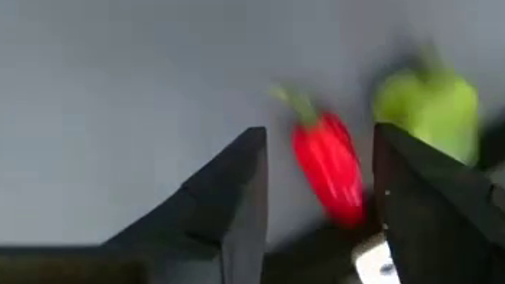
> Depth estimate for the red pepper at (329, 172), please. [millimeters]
approximately 149 mm
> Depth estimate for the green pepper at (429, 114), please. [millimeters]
approximately 133 mm
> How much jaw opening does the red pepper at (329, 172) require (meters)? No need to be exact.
approximately 0.02 m
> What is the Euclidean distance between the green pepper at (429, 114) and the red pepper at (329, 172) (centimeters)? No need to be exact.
approximately 4 cm
